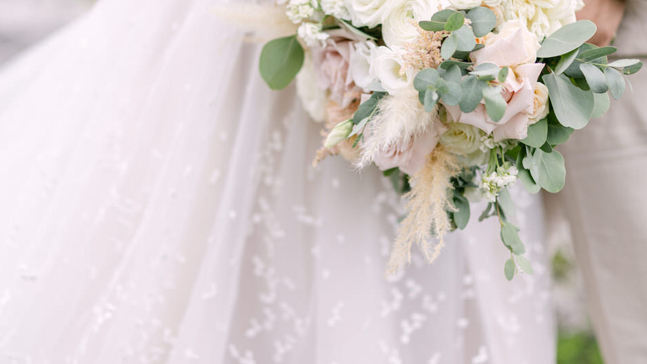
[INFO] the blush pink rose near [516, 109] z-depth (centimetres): 83
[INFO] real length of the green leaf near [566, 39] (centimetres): 6
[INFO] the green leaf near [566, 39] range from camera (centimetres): 87
